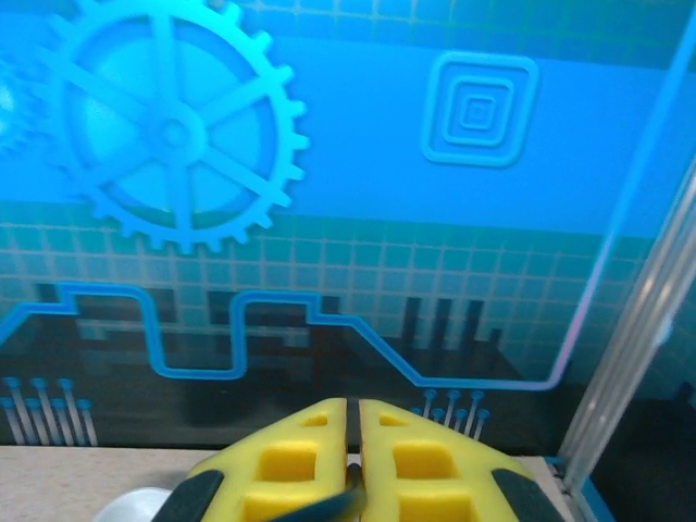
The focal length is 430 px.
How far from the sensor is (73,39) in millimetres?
416

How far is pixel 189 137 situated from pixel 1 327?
0.380 m

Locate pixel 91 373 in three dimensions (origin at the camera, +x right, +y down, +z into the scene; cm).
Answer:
(-36.9, 15.5, 60.3)

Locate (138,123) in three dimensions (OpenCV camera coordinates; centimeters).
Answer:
(-22.7, -15.3, 45.5)

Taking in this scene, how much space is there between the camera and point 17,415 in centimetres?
63.1

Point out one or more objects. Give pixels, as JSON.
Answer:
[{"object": "thin black cable", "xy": [349, 498]}]

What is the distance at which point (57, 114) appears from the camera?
1.467ft

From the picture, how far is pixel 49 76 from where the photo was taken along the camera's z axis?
0.430 m

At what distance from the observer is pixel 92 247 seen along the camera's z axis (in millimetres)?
519

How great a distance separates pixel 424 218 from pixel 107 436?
0.589m

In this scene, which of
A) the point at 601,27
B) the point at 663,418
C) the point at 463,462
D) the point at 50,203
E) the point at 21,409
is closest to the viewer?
the point at 463,462

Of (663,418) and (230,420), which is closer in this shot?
(663,418)

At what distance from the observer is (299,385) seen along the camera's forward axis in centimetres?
63.1

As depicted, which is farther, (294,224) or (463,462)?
(294,224)

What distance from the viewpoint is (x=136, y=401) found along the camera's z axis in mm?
631

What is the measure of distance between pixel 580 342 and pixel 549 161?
27.9cm

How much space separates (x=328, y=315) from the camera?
57.6 centimetres

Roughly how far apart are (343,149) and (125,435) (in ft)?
1.822
